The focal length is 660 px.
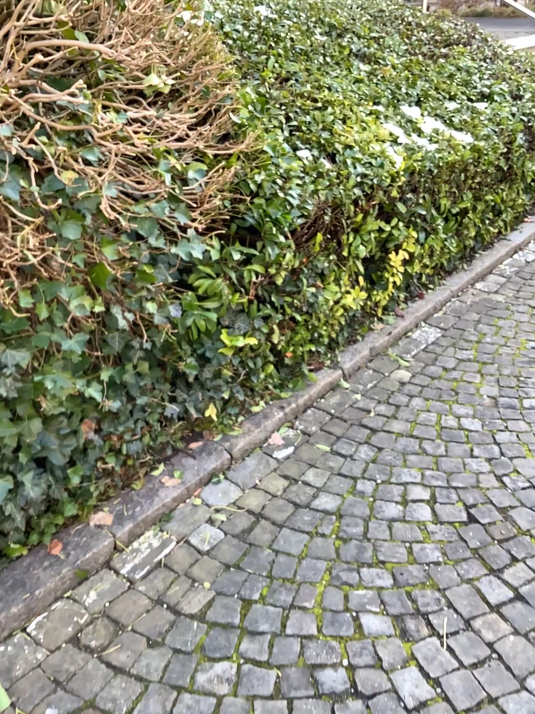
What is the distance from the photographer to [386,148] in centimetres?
332

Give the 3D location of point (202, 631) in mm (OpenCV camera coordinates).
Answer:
(-181, 762, 1840)

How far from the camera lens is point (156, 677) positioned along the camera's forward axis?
173cm

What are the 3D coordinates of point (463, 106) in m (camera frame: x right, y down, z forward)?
(1.29, -1.65, 4.28)

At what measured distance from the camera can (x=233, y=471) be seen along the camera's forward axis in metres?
2.43

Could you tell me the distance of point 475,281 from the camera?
396 cm

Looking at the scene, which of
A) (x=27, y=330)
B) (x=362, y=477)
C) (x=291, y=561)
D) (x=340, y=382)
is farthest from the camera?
(x=340, y=382)

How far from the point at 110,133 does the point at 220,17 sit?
2.06 metres

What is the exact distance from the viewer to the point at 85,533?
2.10 m

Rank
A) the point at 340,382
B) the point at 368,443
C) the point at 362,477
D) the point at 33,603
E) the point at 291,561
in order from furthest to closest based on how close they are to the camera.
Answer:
the point at 340,382, the point at 368,443, the point at 362,477, the point at 291,561, the point at 33,603

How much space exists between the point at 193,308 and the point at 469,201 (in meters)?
2.35

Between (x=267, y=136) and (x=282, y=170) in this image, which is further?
(x=282, y=170)

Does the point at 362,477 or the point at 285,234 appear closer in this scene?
the point at 362,477

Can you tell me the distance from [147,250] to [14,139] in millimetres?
510

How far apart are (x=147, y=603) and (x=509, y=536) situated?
114 cm

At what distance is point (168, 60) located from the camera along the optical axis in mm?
2230

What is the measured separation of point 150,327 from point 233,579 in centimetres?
83

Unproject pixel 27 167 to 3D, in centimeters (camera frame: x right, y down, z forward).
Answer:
(-69, -55, 188)

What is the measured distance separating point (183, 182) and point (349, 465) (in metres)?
1.22

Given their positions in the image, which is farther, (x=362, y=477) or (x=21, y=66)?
(x=362, y=477)

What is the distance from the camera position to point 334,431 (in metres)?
2.65

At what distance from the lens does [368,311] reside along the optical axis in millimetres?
3347

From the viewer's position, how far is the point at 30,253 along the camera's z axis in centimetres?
175
